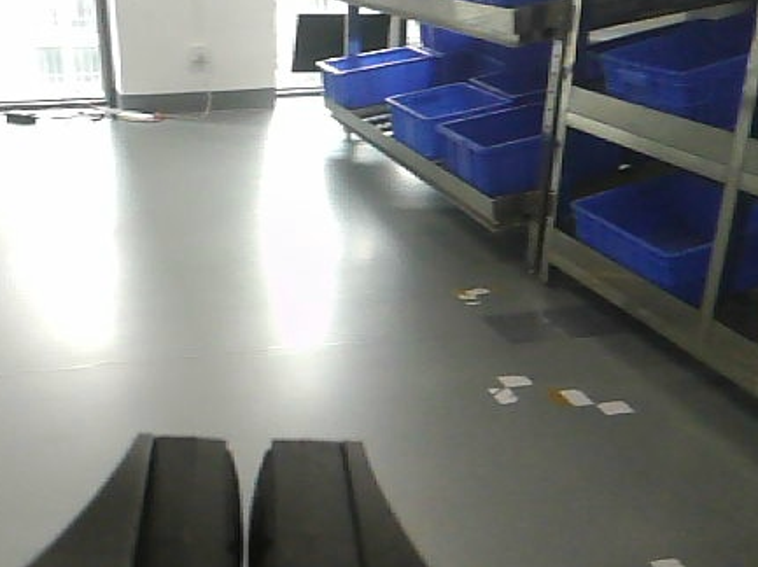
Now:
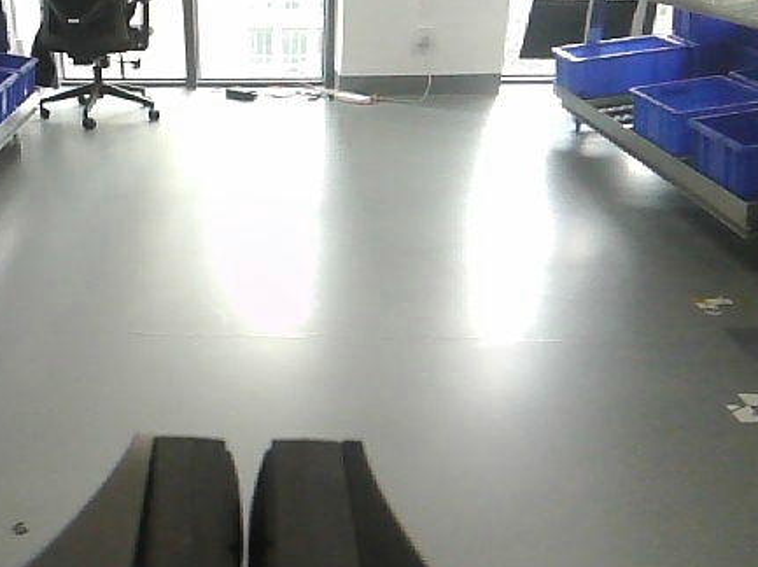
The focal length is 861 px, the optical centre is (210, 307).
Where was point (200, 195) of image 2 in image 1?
out of view
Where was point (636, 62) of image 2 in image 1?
[391, 72]
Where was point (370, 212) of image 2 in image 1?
[160, 231]
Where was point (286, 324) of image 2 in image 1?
[83, 354]
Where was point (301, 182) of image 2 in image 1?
[89, 205]
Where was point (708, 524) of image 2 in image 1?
[494, 504]
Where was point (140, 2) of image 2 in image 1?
out of view
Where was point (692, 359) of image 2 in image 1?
[465, 347]
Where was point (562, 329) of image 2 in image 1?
[350, 331]
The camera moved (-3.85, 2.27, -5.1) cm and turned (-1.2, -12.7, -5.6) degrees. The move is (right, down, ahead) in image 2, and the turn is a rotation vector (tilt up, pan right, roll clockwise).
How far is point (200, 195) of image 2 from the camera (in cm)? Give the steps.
Same point in image 1: out of view, so can't triangulate
Estimated depth ≈ 326.7 cm
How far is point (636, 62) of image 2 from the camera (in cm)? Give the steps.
Same point in image 1: (391, 72)
Lens distortion: small
Corrected for the turn = (391, 72) rotated by (1.2, 12.7, 5.6) degrees = (631, 63)
Shift in x = 631 - 636 = -5 px, too small to triangulate
Estimated depth ≈ 364.7 cm
